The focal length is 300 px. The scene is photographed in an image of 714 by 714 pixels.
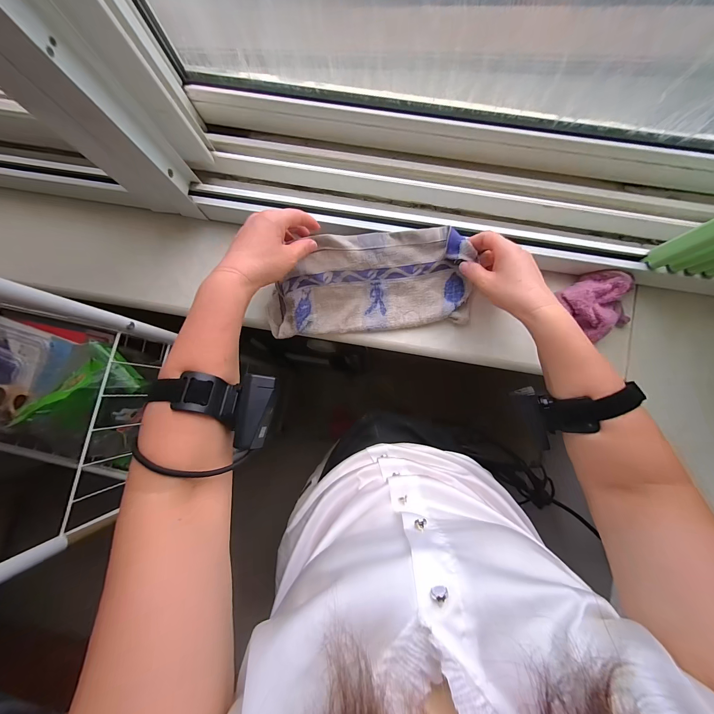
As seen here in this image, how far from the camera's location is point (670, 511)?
240mm

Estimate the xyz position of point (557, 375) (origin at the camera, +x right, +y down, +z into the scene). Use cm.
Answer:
(21.7, 2.0, 32.9)

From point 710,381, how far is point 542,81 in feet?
1.605

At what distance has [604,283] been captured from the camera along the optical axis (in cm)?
41.3

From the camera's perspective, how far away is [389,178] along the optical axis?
1.394 ft

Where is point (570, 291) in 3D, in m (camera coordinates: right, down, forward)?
(0.295, -0.091, 0.421)

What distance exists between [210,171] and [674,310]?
731 mm

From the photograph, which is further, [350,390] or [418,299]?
[350,390]

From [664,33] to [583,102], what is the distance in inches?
2.95

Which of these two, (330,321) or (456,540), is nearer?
(456,540)

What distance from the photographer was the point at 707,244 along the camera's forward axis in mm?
349

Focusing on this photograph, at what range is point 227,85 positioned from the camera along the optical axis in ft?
1.299

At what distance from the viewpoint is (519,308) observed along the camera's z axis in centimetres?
34.1

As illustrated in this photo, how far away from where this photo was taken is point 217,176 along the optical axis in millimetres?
467

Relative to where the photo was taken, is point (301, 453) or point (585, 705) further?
point (301, 453)

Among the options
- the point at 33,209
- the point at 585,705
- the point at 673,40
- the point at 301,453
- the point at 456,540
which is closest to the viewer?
the point at 585,705

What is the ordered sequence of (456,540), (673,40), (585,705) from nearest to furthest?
(585,705)
(456,540)
(673,40)

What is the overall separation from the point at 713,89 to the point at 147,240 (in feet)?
2.351

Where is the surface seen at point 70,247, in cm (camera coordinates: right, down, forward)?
(-48.9, -18.6, 51.8)

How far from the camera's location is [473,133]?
40.8cm

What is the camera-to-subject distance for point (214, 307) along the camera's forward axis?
0.291 m

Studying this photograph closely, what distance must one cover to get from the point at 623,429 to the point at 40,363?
77.6 cm

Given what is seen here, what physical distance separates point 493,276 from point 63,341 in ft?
2.195
